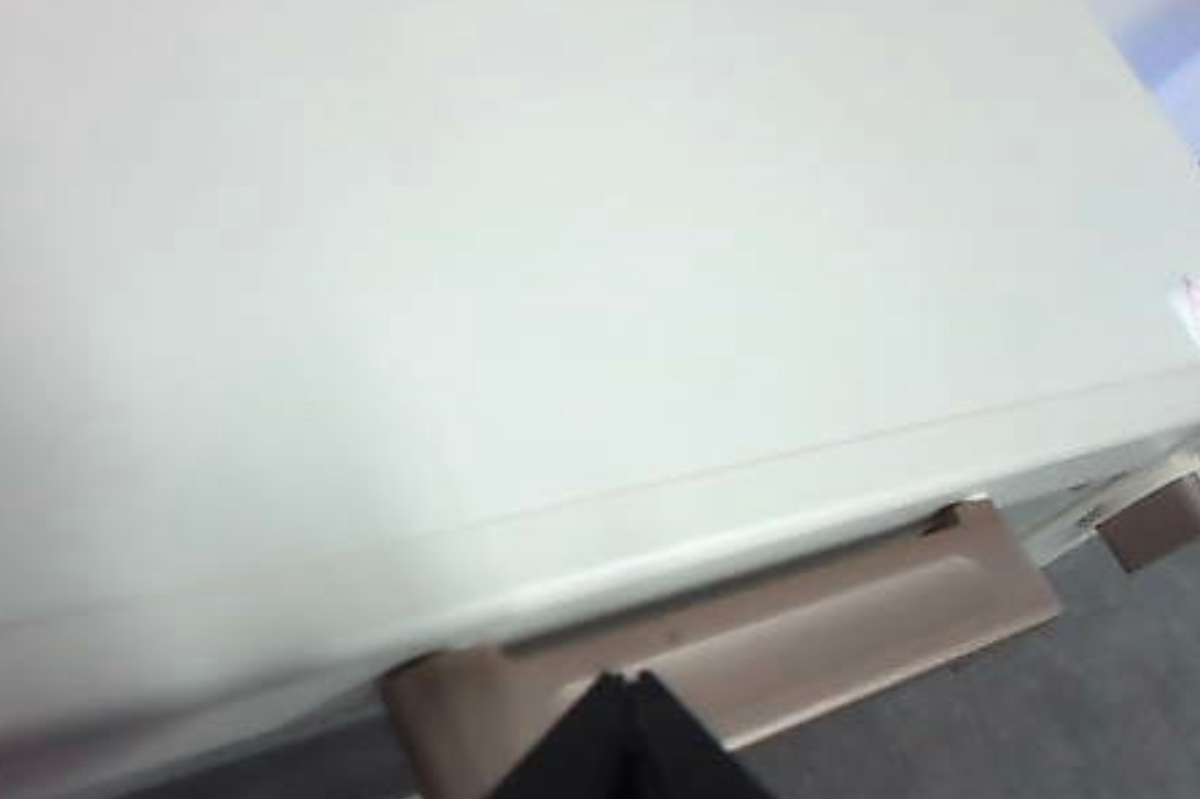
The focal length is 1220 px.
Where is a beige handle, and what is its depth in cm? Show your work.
Pixel: (768, 638)
Opposite edges: (703, 590), (747, 742)
Apparent size = √((747 − 703)² + (742 − 590)²) = 158 px
Actual size ≈ 2.5 cm
Depth = focal length × actual size / apparent size = 1220 × 2.5 / 158 = 19.3 cm
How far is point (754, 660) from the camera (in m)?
0.197
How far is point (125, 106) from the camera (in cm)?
17.6
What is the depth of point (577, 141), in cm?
22.1
